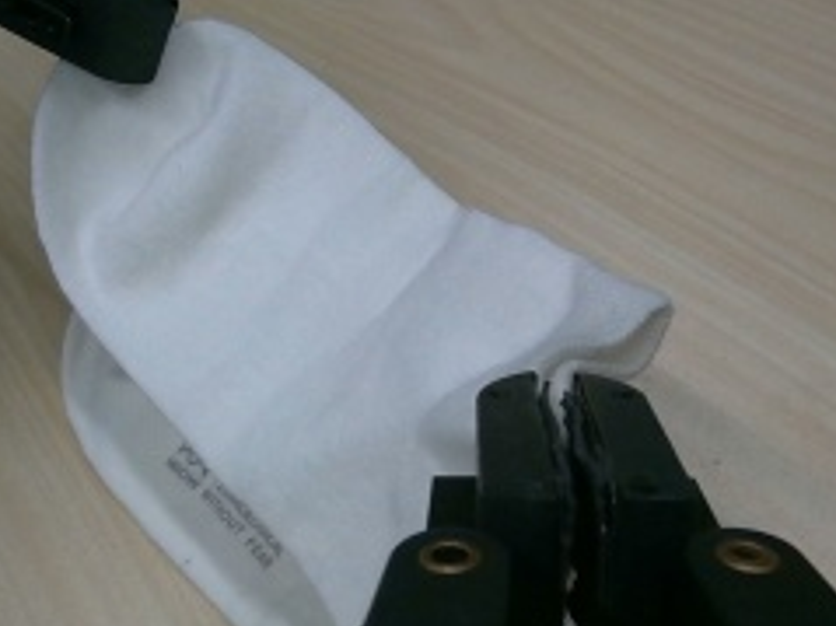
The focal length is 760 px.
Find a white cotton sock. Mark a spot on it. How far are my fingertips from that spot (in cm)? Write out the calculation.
Where the fingertips would meet: pixel (548, 446), depth ≈ 11.2 cm
White cotton sock: pixel (306, 302), depth ≈ 18.2 cm
Forward = object depth - fingertip depth = 18.2 - 11.2 = 7.0 cm
Right of the fingertips ≈ -5.2 cm
Down from the fingertips ≈ -2.9 cm
Distance = √(forward² + right² + down²) = √(7.0² + (-5.2)² + (-2.9)²) = 9.2 cm
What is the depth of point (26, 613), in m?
0.19
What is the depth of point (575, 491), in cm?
9.2
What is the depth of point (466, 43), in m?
0.28
